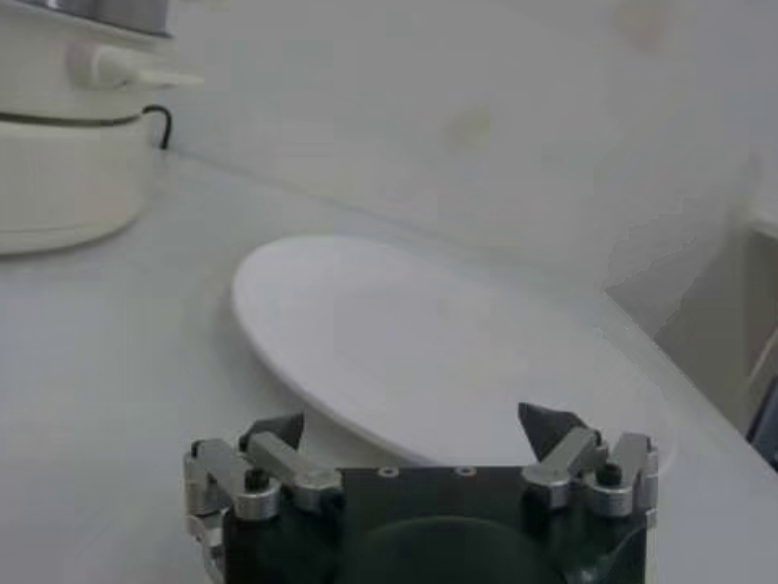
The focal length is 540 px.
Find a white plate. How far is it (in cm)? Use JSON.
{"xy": [412, 347], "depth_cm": 38.7}
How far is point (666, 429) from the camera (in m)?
0.341
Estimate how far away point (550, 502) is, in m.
0.146
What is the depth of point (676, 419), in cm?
42.8
